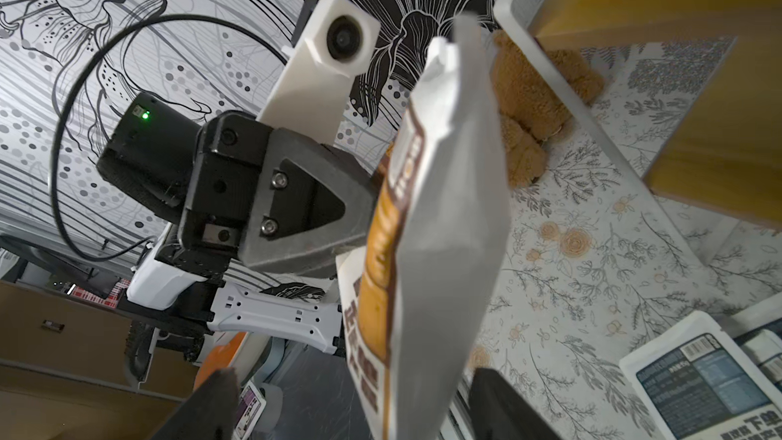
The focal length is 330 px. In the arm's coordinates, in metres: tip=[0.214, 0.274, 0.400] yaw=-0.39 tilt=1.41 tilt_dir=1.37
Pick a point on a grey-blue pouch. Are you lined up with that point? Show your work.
Grey-blue pouch: pixel (727, 409)
Spot straight below the gripper: (356, 387)
Offset right in the picture: about 0.046 m
Offset up in the picture: about 0.063 m (as if seen from straight overhead; perspective puts the point's pixel below the landing spot)
Picture right, in the arm's axes = (cos(yaw), sin(yaw)) = (cos(-0.39), sin(-0.39)) = (0.925, -0.380)
Picture up, in the arm's axes = (-sin(yaw), cos(yaw)) = (0.380, 0.925)
Move = offset right * picture right + offset up * picture up = 0.046 * (0.925, -0.380) + 0.063 * (0.380, 0.925) = (0.066, 0.041) m
Goal = tip + move = (0.214, 0.274) + (0.066, 0.041) = (0.280, 0.315) m
Length of the move = sqrt(0.066^2 + 0.041^2) = 0.078 m
Lined up (within 0.02 m)? 0.078 >= 0.02, so no
